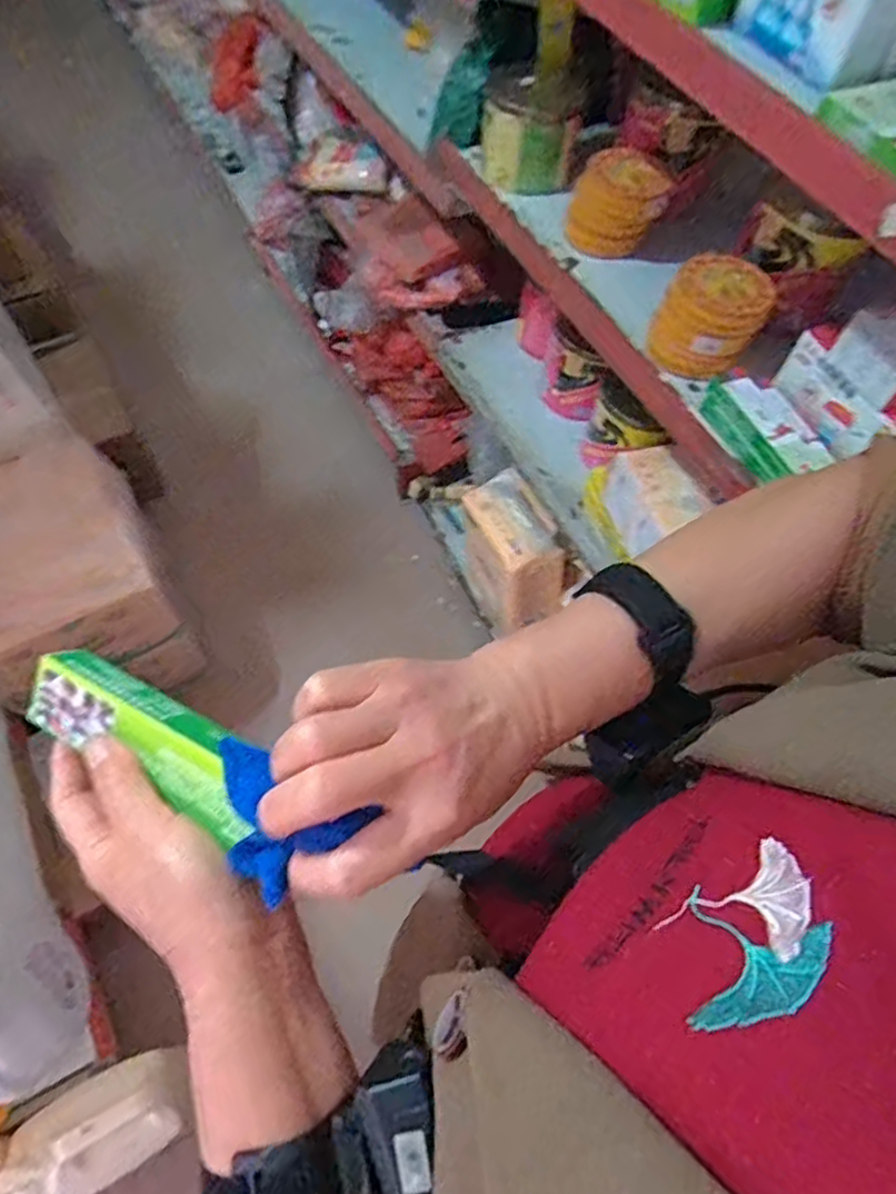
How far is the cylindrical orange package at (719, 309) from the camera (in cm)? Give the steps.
Opposite edges: (740, 258), (680, 378)
True size ≈ 15.5 cm
Size in pixels = √((740 - 680)² + (378 - 258)²) = 134 px
Focal length ≈ 730 px
Distance = focal length · true size / size in pixels = 730 · 15.5 / 134 = 84.4 cm
